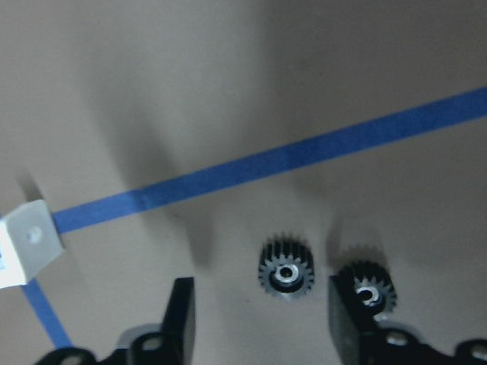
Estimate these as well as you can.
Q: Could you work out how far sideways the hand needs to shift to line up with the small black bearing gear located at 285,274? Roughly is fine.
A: Should be 10 mm to the right.
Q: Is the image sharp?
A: No, it's somewhat blurry.
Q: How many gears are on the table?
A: There are two gears.
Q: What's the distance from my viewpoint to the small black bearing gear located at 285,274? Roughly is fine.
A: The depth is 165 mm.
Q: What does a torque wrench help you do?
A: It helps you tighten a bolt or nut to a set torque.
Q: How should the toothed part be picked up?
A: Grip it gently on opposite sides, taking care not to damage its teeth.
